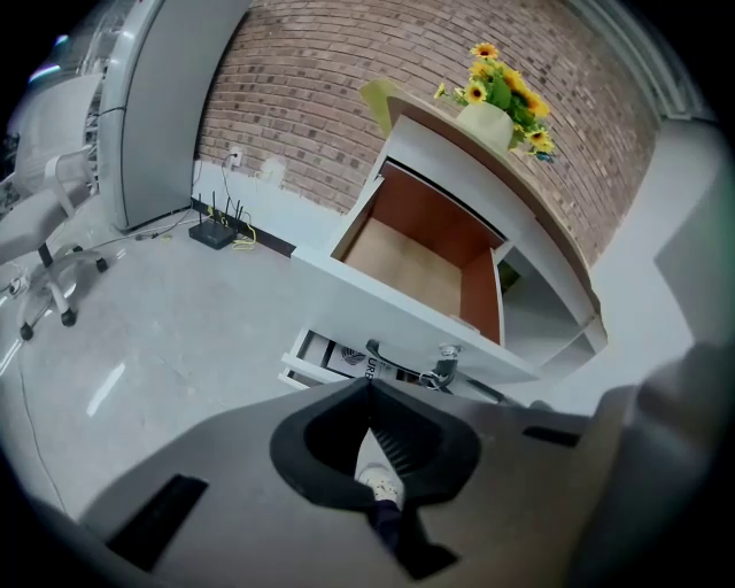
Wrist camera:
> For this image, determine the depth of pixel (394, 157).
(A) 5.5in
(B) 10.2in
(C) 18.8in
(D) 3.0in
B
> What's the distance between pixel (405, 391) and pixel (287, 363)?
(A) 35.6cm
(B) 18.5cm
B
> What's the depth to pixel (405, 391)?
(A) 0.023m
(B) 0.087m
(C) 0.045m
B
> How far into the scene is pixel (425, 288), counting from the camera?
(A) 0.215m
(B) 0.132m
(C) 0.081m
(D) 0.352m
D
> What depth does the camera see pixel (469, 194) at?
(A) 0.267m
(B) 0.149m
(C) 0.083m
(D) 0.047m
A
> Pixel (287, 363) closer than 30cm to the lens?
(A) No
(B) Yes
B
